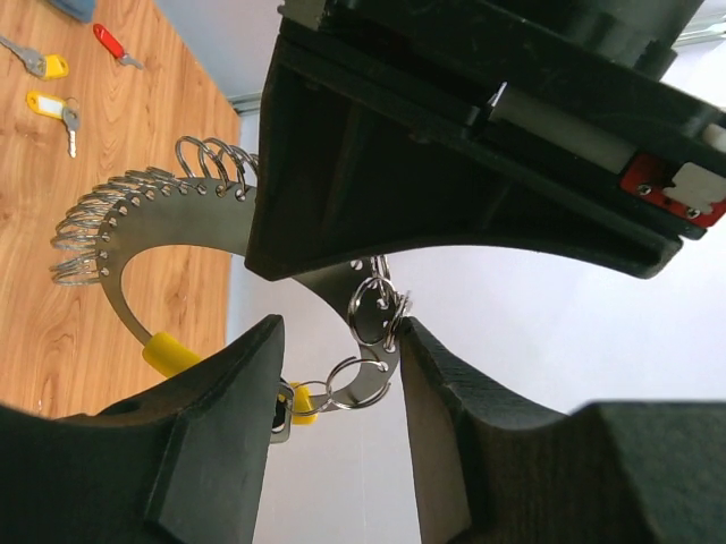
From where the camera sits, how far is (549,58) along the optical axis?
78 mm

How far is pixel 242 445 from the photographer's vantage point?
0.096 m

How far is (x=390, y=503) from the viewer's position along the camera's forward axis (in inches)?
26.77

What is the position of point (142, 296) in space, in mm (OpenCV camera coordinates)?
(-285, 36, 575)

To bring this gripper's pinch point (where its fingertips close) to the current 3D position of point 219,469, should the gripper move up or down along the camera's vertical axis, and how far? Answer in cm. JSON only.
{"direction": "down", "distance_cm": 1.8}

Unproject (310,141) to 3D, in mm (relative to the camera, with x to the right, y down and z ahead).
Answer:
(-13, -35, 120)

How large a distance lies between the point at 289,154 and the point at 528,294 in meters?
0.687

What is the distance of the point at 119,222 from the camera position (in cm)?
17.1

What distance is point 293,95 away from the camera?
0.362ft

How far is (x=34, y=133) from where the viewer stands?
17.27 inches

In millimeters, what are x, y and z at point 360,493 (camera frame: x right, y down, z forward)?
(1, 354, 692)

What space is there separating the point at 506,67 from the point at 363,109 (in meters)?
0.034

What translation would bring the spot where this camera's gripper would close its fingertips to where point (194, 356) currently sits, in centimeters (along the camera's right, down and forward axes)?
(-6.3, 1.7, 3.6)

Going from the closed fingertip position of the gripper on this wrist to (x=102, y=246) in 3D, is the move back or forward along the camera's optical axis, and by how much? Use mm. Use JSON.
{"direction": "forward", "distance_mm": 27}

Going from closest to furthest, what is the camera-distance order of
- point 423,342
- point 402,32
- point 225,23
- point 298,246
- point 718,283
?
1. point 402,32
2. point 423,342
3. point 298,246
4. point 718,283
5. point 225,23

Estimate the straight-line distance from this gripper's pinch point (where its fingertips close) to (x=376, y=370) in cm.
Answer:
2.2

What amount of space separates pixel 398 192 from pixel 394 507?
683 mm

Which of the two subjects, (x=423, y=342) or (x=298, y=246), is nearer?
(x=423, y=342)

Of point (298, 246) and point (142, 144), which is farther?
point (142, 144)

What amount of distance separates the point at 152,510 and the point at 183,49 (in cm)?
82.4

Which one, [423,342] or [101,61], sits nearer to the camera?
[423,342]

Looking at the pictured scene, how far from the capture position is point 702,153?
7.7 cm

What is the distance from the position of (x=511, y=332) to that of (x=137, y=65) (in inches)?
27.08

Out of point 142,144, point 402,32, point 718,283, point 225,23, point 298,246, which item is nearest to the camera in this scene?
point 402,32

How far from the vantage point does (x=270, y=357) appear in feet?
0.411

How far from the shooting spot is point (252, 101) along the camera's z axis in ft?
3.098
